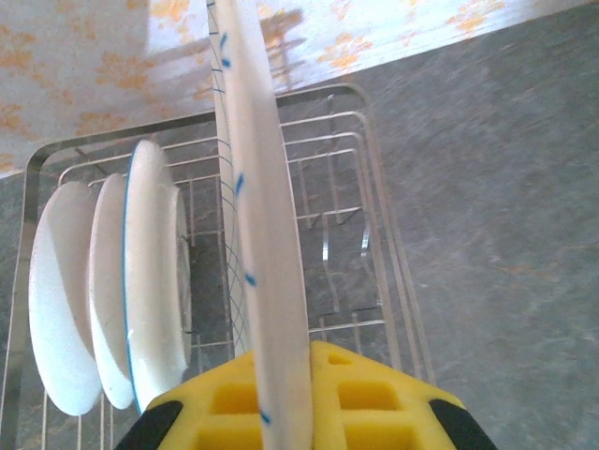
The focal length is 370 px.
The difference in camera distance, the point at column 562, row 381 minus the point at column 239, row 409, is 25.0 cm.
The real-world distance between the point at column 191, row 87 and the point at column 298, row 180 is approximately 15.1 cm.
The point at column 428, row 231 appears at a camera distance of 36.9 cm.
